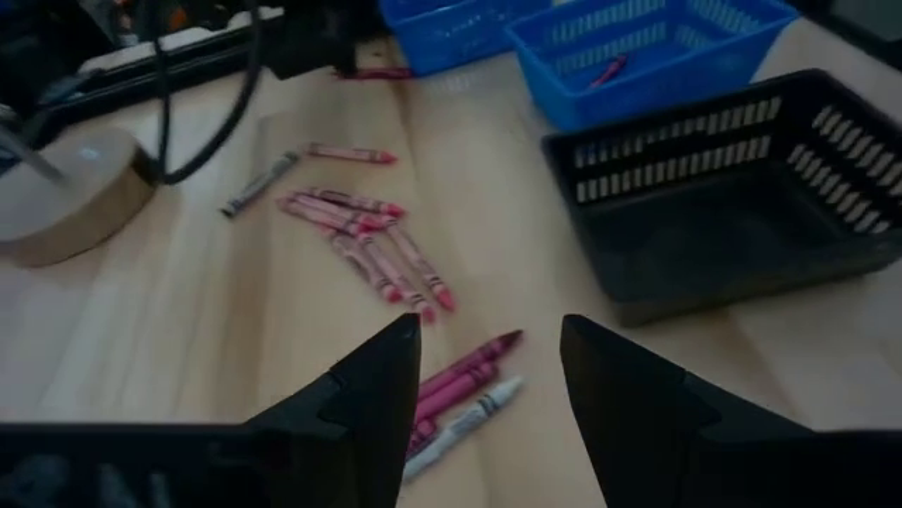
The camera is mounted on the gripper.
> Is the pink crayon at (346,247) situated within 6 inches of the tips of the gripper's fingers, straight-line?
no
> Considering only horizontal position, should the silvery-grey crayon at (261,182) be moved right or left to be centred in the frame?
right
